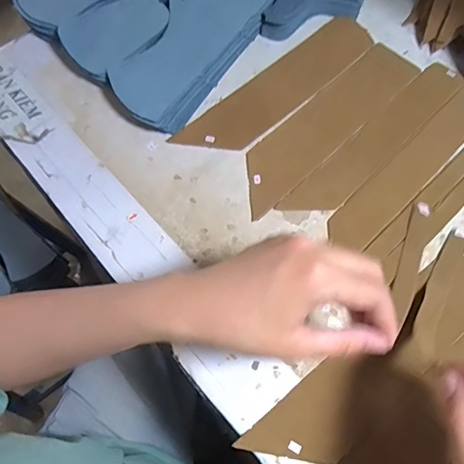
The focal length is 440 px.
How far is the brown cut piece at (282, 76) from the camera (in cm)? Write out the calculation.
Edge pixels: (190, 145), (358, 23)
True size: about 20.9 cm
Apparent size = sqrt((358 - 190)^2 + (145 - 23)^2) = 208 px
Depth = focal length * true size / apparent size = 440 * 20.9 / 208 = 44.2 cm
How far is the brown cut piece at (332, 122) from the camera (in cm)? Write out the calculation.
Edge pixels: (250, 209), (414, 66)
True size: about 21.2 cm
Apparent size = sqrt((414 - 250)^2 + (209 - 66)^2) = 218 px
Depth = focal length * true size / apparent size = 440 * 21.2 / 218 = 42.8 cm
